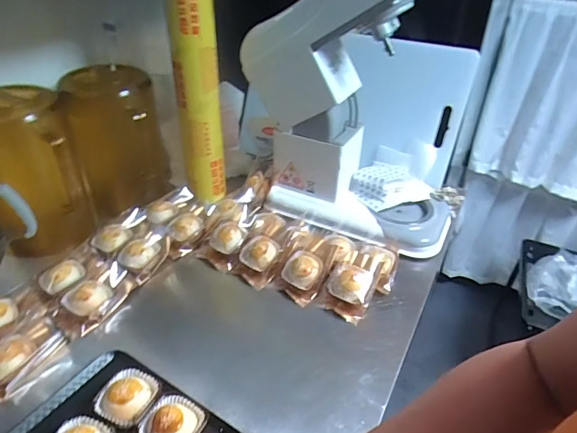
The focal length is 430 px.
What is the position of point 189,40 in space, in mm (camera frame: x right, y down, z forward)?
(-194, -346, 835)

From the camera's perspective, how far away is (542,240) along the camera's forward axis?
1741mm

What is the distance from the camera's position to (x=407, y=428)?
323 mm

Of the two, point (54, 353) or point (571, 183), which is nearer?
point (54, 353)

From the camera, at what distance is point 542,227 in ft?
5.64

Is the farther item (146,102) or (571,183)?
(571,183)

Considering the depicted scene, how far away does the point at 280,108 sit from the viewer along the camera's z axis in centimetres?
114.8

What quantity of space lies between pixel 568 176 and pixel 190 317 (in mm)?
1372

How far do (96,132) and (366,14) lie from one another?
0.57m

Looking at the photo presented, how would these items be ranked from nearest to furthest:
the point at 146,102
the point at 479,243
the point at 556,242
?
the point at 146,102, the point at 556,242, the point at 479,243

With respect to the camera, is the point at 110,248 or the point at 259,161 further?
the point at 259,161

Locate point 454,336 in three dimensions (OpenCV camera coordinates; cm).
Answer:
(72.7, 52.4, 186.0)

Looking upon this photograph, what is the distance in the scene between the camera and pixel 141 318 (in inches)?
43.26

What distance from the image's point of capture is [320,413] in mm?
594

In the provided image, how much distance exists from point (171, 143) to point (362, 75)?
0.48 meters

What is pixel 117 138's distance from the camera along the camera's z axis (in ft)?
2.90

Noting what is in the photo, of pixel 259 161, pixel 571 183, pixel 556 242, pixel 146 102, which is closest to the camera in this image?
pixel 146 102

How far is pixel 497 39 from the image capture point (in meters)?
1.36

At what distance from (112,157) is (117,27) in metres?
0.29

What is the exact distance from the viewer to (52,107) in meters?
0.79

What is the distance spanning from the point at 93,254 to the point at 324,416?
1.620 feet

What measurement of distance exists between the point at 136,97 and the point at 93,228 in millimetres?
305

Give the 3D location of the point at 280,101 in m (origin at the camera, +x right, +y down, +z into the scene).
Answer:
(-0.021, -0.301, 1.112)
